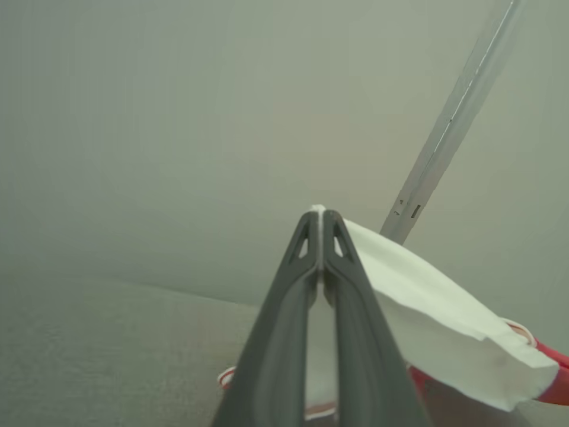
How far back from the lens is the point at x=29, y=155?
I'd say 567 mm.
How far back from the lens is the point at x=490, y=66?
I'd say 516 mm.
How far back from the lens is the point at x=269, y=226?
I'd say 647 mm.
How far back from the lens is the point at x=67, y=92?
I'd say 520 mm.
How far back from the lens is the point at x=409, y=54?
I'd say 507 mm.
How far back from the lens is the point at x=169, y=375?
I'd say 277 mm.
